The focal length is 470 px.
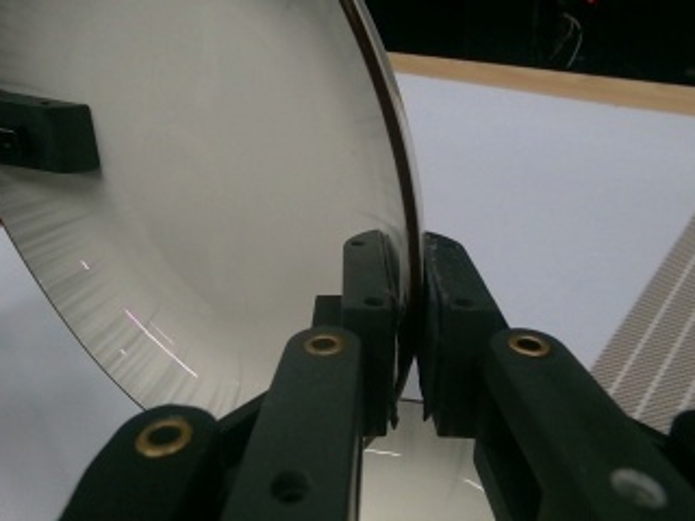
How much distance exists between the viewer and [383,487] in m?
0.185

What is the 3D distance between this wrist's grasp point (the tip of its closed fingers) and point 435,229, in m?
0.213

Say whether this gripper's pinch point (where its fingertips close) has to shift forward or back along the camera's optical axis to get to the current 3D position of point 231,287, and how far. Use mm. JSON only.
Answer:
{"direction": "forward", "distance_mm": 54}

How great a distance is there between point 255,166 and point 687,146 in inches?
13.22

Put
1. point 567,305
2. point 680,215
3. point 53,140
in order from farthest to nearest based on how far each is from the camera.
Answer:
point 680,215 > point 567,305 > point 53,140

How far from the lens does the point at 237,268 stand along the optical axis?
16.2 centimetres

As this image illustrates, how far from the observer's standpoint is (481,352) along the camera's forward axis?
0.248ft

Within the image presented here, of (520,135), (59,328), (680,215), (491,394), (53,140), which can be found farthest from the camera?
(520,135)

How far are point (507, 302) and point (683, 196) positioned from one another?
143mm

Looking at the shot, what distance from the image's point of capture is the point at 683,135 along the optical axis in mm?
340

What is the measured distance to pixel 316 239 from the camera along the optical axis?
0.433 feet

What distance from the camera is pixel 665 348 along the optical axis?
21.5 cm

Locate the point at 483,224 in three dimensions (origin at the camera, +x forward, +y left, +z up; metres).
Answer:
(0.311, -0.090, 0.024)

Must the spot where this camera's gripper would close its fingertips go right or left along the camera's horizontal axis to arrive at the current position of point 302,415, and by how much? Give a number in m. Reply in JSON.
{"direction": "left", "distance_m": 0.018}

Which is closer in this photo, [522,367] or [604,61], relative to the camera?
[522,367]

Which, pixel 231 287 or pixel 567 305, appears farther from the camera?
pixel 567 305

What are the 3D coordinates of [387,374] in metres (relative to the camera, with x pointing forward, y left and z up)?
(0.078, -0.007, -0.019)

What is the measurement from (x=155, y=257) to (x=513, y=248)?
20.6cm

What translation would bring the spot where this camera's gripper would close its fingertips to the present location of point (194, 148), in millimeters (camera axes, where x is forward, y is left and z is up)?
(40, 61, 42)

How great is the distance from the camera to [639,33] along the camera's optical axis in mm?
1460

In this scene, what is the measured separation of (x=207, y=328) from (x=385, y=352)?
0.113 meters

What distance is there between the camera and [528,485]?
6.1 centimetres

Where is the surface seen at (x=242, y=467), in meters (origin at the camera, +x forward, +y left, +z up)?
(0.049, 0.011, -0.021)

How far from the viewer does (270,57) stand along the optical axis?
0.112m

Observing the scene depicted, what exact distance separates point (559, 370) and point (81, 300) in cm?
17.9

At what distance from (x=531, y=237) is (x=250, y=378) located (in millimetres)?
203

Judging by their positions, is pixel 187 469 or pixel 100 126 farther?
pixel 100 126
